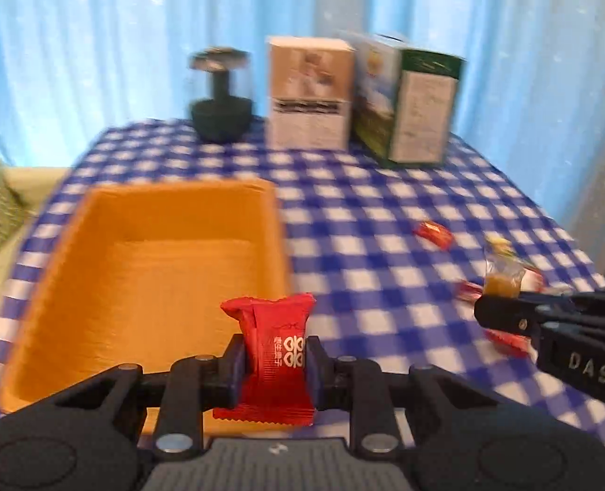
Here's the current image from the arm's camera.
From where this photo was taken, how far away is the spot at (29, 243)? 36.0 centimeters
From where this photo was taken, how far away is the spot at (489, 382)? 27.6 centimeters
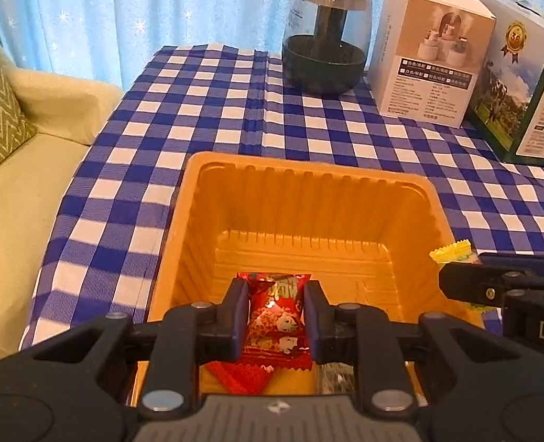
From where this photo was taken, how far away is the spot at (273, 213)? 34.2 centimeters
From where this photo was taken, how far away is the spot at (434, 29)? 43.8 centimeters
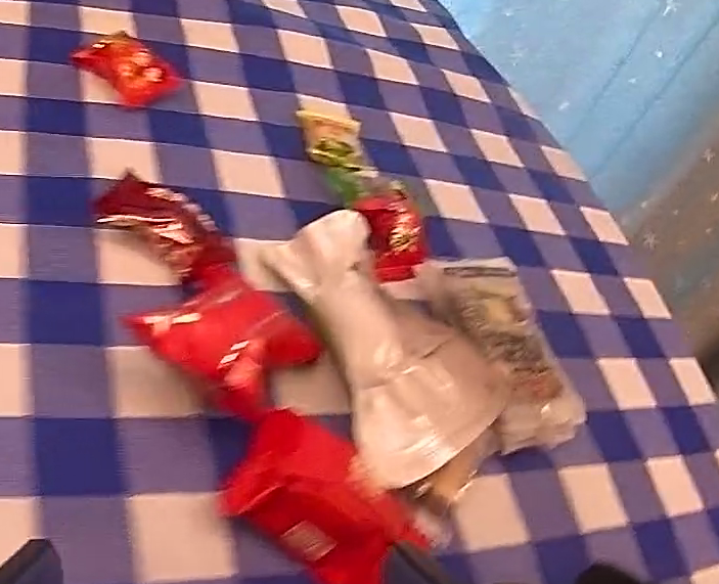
From where this photo was taken, how far away is the spot at (483, 201)? 40.0 centimeters
From where this photo was taken, how far away is the spot at (604, 293)? 39.4 centimeters
